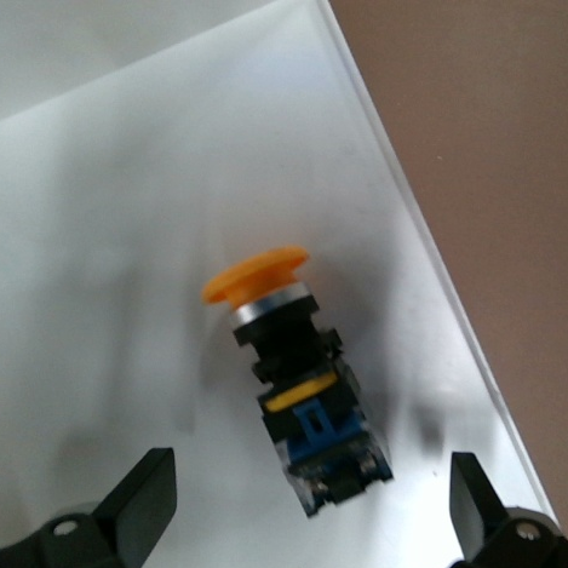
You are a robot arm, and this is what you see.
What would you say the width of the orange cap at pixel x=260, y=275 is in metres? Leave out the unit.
0.013
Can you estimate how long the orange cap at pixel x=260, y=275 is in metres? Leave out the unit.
0.039
